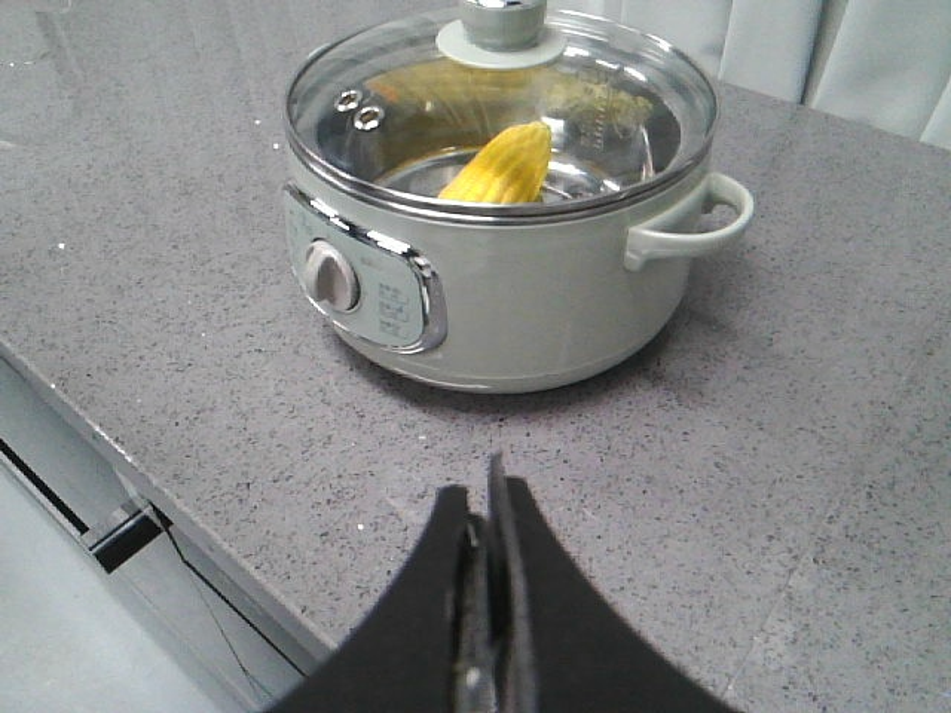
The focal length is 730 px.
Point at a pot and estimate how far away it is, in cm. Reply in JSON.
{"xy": [505, 253], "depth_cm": 33.9}
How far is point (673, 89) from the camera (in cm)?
42.3
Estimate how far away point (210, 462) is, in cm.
39.8
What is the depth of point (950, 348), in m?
0.46
